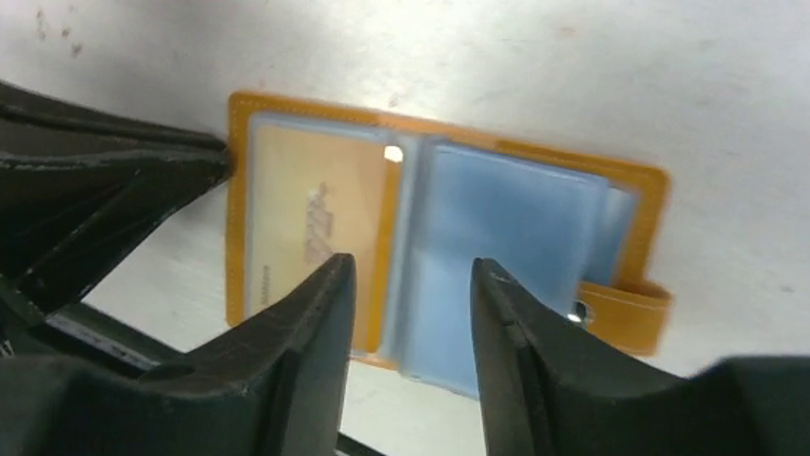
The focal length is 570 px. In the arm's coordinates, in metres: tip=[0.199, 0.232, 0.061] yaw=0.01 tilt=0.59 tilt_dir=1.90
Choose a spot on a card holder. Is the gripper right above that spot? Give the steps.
Card holder: at (414, 196)
Spot straight below the gripper: (447, 202)
Gap right in the picture ≈ -0.013 m
Gap up in the picture ≈ 0.000 m
Picture right, in the arm's axes = (cos(yaw), sin(yaw)) = (cos(0.01), sin(0.01)) = (1.000, 0.010)
Picture up, in the arm's axes = (-sin(yaw), cos(yaw)) = (-0.010, 1.000)
Move = gap right · picture right + gap up · picture up = -0.013 · (1.000, 0.010) + 0.000 · (-0.010, 1.000) = (-0.013, 0.000) m
Goal = tip + move = (0.199, 0.232) + (-0.013, 0.000) = (0.186, 0.232) m
Distance to move = √((-0.013)² + 0.000²) = 0.013 m
Lined up (within 0.02 m)? 0.013 < 0.02, so yes
